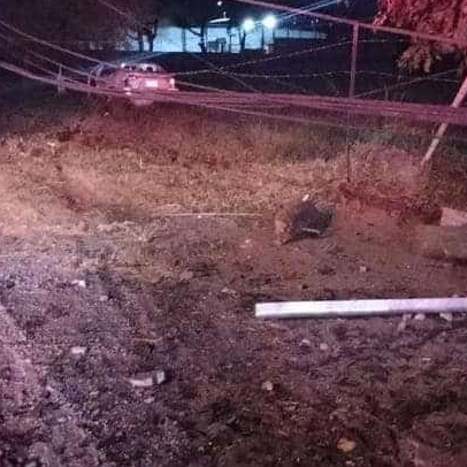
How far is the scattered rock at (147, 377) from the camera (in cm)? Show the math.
Edge pixels: (128, 382), (166, 375)
True size ≈ 22.6 cm
Size in the image = √((166 − 128)² + (382 − 375)²) = 39 px
Focal length ≈ 880 px
Distance = focal length × true size ÷ size in the image = 880 × 22.6 ÷ 39 = 509.9 cm
